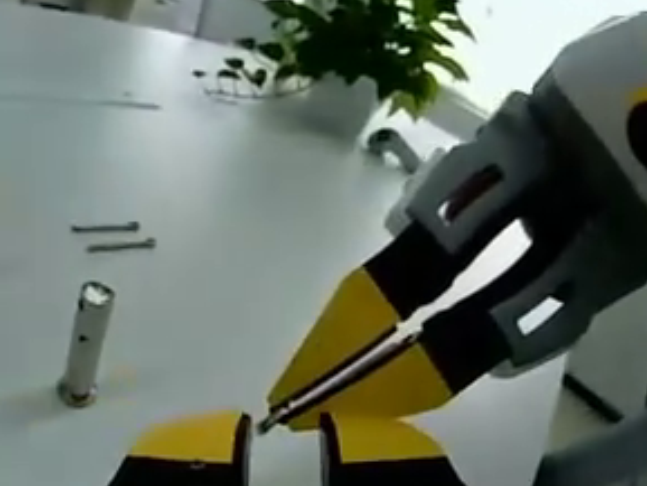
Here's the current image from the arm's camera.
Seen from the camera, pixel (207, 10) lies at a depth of 60.7in.
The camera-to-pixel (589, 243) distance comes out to 5.7in.
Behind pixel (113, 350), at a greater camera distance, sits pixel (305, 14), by 22.1in.
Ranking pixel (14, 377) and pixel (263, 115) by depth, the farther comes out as pixel (263, 115).
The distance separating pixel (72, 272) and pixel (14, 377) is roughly 3.6in.
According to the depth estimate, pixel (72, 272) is 10.0in from the camera.
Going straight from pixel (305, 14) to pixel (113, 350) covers 28.9in.
